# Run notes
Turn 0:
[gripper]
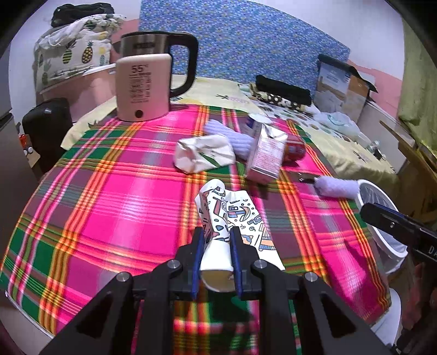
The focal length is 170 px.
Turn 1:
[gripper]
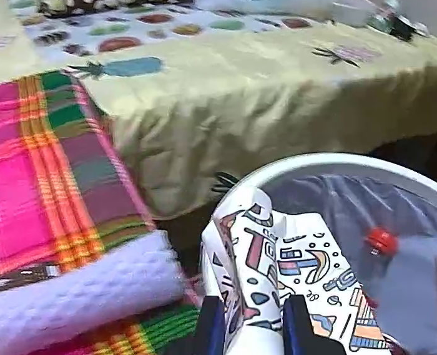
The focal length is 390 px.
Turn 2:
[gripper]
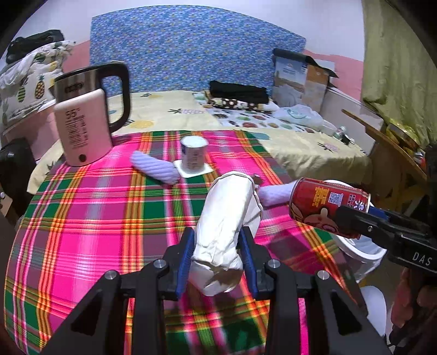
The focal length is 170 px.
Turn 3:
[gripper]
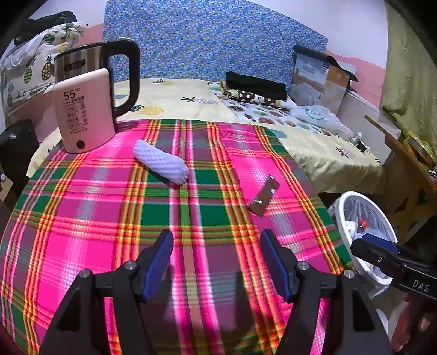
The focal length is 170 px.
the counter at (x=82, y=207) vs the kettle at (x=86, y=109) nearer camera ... the counter
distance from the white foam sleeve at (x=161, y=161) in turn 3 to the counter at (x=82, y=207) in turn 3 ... 136mm
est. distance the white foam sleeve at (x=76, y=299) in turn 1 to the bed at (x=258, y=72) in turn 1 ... 560mm
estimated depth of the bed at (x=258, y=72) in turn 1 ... 651mm
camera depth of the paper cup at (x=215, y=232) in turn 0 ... 102mm
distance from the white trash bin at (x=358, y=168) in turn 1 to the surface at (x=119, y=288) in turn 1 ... 226mm
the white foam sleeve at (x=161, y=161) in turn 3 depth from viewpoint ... 228mm
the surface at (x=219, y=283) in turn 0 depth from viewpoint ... 91mm
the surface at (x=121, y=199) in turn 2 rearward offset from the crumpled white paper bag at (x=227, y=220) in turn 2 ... 136mm
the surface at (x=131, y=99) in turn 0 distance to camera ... 297mm
